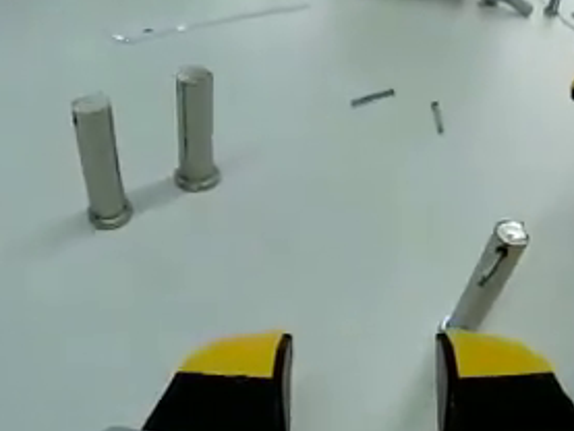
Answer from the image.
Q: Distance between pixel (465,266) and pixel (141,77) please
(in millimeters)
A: 297 millimeters
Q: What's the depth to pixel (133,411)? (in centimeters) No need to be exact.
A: 15 centimeters
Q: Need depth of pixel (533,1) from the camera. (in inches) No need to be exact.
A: 41 inches
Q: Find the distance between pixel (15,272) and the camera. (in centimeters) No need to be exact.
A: 18 centimeters
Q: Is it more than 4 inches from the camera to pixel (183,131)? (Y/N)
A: Y
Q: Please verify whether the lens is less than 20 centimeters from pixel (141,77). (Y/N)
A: N
